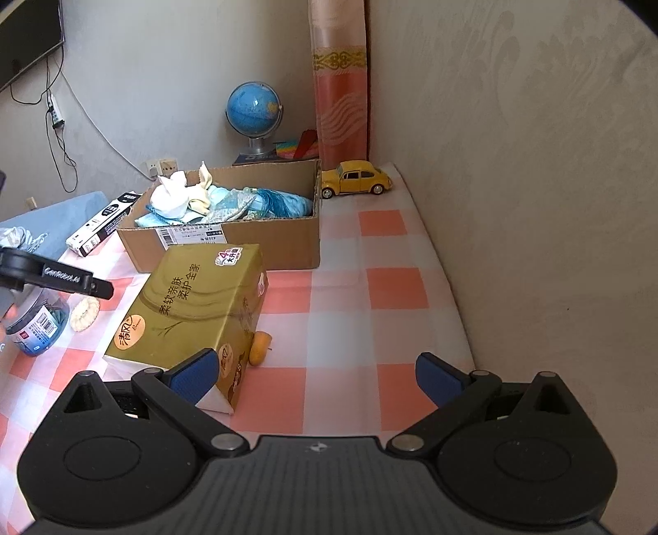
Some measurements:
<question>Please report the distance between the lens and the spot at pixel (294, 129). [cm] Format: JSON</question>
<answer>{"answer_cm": 117.6}</answer>
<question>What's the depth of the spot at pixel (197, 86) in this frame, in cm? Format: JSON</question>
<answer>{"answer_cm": 100.9}</answer>
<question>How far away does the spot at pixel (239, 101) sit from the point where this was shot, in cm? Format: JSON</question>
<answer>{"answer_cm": 91.3}</answer>
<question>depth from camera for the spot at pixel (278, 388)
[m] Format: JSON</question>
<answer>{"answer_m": 0.227}</answer>
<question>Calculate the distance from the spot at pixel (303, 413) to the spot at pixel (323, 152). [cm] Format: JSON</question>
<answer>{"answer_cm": 80.4}</answer>
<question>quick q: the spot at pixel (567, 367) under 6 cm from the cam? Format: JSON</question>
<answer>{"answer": false}</answer>
